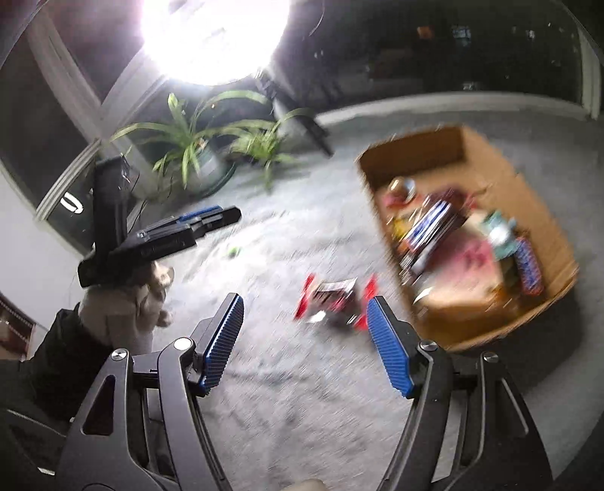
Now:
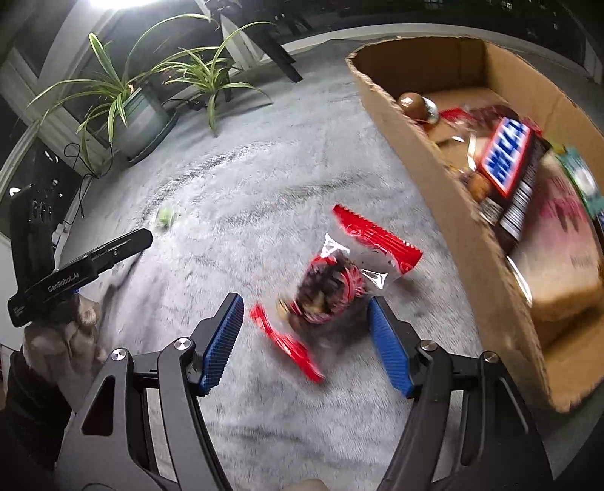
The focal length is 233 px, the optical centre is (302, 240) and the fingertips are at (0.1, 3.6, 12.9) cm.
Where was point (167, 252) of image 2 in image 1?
[234, 272]
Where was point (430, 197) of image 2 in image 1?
[388, 251]
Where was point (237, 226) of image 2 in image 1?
[284, 261]
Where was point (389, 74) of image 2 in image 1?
[387, 165]
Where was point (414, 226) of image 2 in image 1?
[384, 266]
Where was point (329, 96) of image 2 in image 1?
[351, 173]
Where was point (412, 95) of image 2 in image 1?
[398, 181]
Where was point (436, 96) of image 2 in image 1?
[421, 176]
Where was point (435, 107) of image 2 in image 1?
[414, 188]
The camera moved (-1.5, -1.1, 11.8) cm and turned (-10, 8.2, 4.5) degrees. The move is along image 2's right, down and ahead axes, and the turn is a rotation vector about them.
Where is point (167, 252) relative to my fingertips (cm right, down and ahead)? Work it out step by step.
In image 1: (234, 272)
Lens distortion: too large to triangulate
Depth by eye ≈ 19.8 cm
Right of the camera ≈ -13.0 cm
Down from the camera ≈ 1.2 cm
Offset = (right, down, depth) − fingertips = (-13.0, 1.2, 19.8) − (0.1, 3.6, 12.9) = (-13.1, -2.4, 6.9) cm
Between the fingers? no
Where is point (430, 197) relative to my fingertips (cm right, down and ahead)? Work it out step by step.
In image 1: (388, 251)
Lens distortion: too large to triangulate
Depth by eye ≈ 11.5 cm
Right of the camera ≈ 7.2 cm
Down from the camera ≈ -2.4 cm
Offset = (right, down, depth) − fingertips = (7.2, -2.4, 11.5) − (0.1, 3.6, 12.9) = (7.1, -6.0, -1.4) cm
Between the fingers? no
